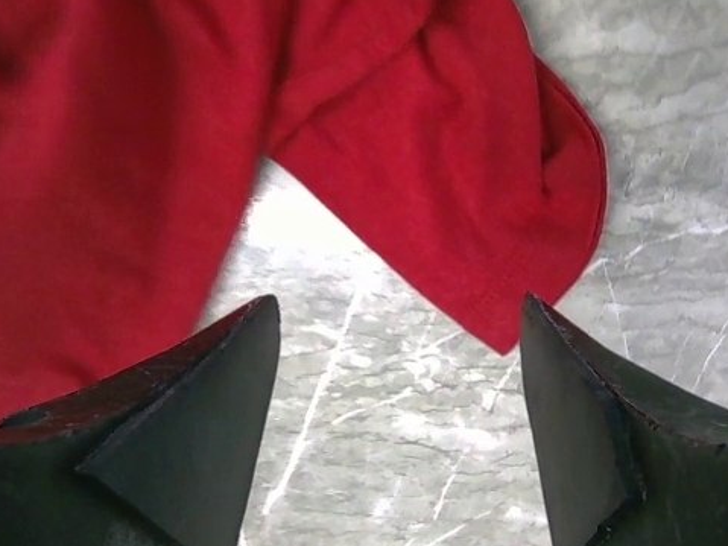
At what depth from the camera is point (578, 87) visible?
212mm

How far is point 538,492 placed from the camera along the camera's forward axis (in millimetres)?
283

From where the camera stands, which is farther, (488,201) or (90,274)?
(90,274)

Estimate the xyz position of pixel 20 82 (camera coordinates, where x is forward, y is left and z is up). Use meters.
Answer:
(0.254, 0.141, 0.079)

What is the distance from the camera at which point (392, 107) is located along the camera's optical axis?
232mm

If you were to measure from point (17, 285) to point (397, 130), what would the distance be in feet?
0.63

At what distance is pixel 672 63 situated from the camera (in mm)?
200

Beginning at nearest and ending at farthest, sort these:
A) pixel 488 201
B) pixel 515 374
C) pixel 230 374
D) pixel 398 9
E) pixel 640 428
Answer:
pixel 640 428 → pixel 230 374 → pixel 398 9 → pixel 488 201 → pixel 515 374

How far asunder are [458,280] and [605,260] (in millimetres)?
60

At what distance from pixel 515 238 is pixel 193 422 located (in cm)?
16.8

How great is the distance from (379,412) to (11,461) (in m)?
0.24

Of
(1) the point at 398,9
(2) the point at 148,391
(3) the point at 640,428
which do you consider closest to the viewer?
(3) the point at 640,428

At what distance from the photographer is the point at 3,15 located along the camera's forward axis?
0.25 m

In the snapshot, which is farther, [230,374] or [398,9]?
[398,9]

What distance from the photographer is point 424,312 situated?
0.26 meters

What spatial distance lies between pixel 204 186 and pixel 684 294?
20.2 centimetres

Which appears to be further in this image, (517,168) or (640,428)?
(517,168)

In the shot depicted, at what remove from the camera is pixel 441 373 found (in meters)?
0.27

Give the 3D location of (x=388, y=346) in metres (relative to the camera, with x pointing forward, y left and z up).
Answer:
(0.275, -0.012, -0.033)

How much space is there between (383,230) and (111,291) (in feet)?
0.43

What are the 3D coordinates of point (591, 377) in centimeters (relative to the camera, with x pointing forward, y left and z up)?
(9.1, -3.5, -1.6)

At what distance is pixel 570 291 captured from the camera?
9.53 inches

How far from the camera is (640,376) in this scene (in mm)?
92
